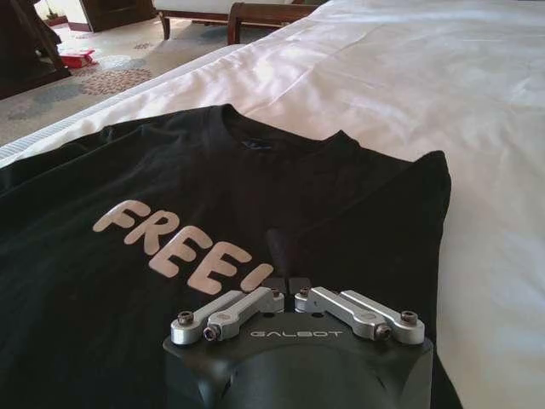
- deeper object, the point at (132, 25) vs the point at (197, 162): The point at (132, 25).
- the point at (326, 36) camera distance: 30.6 inches.
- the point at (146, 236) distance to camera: 12.2 inches.
